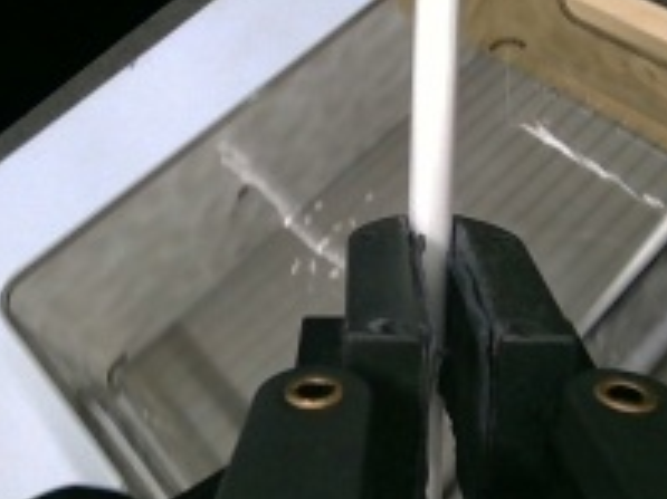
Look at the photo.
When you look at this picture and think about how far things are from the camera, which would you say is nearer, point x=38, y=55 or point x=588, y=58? point x=588, y=58
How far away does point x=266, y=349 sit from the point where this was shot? 305 millimetres
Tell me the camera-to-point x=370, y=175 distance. 338 millimetres
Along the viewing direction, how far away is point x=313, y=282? 316 millimetres
